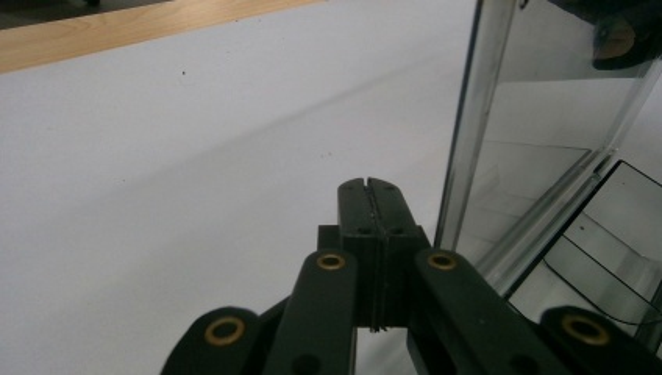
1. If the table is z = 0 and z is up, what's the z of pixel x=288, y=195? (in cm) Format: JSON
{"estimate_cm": 0.0}
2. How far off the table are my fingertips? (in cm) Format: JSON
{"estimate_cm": 7.3}
